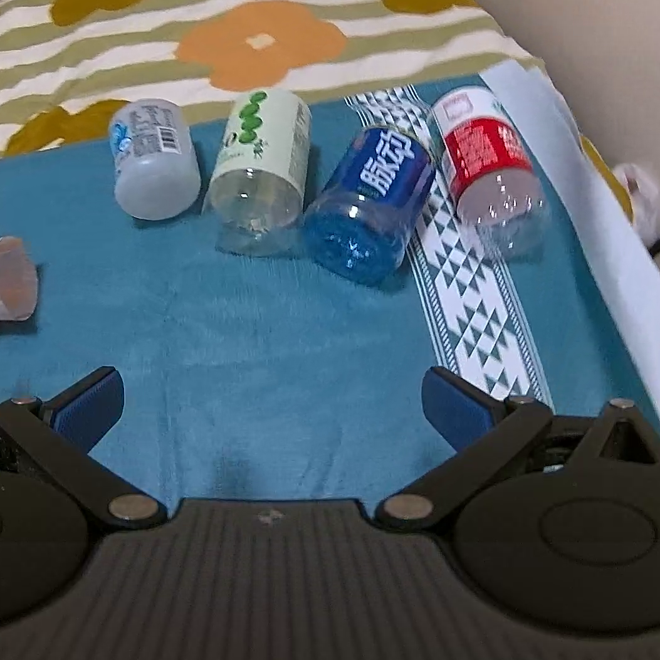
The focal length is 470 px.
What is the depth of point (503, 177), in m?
0.272
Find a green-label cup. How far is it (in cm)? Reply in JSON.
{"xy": [264, 163], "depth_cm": 28.0}
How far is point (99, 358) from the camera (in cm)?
28.5
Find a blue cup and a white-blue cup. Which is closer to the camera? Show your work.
Blue cup: pixel (372, 205), depth ≈ 25.9 cm
White-blue cup: pixel (156, 167), depth ≈ 29.5 cm
Comparison: 25.9 < 29.5
Closer: blue cup
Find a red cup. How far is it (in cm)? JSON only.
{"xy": [488, 167], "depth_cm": 27.6}
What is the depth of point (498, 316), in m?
0.280
